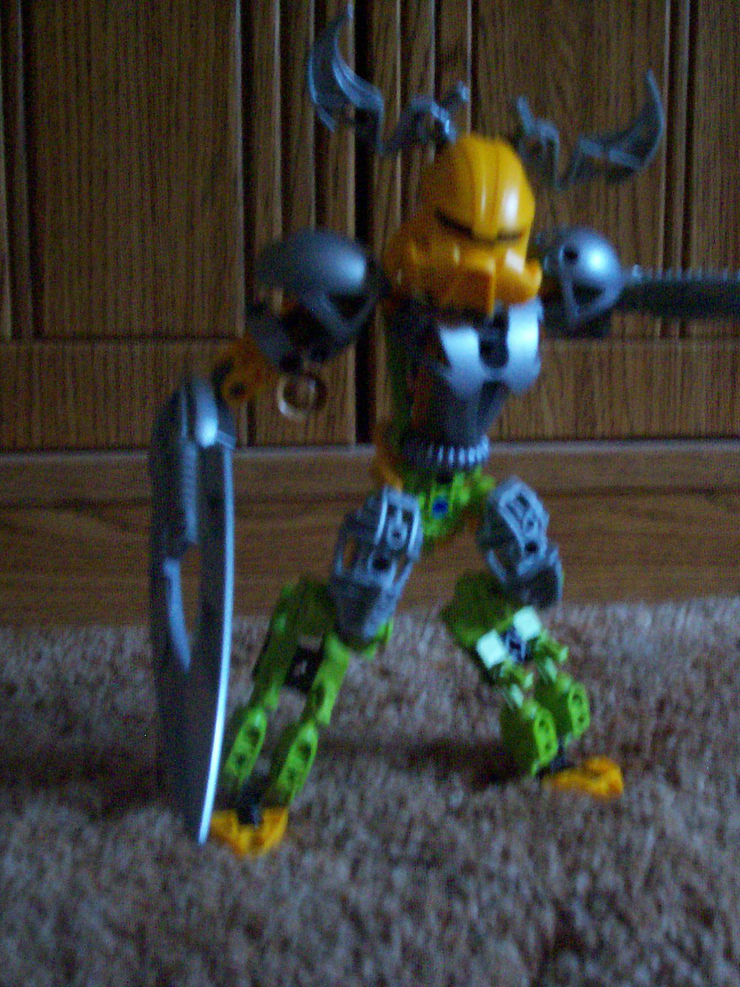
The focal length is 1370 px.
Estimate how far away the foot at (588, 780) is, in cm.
40.8
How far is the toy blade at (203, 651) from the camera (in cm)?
36.0
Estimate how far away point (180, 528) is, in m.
0.35
